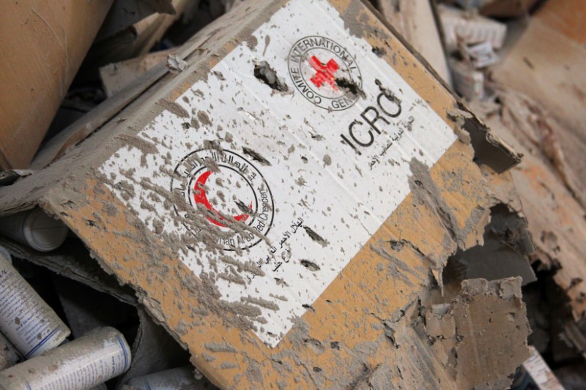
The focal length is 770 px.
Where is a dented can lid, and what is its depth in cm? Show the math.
Location: (43, 231)
Opposite edges: (25, 220), (63, 241)
Size in the image = sqrt((63 - 25)^2 + (241 - 220)^2) = 43 px
Actual size ≈ 6.0 cm
Depth = focal length * actual size / size in the image = 770 * 6.0 / 43 = 107.4 cm
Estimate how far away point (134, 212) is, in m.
1.023
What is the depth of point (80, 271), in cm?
106.9
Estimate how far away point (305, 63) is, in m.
1.176
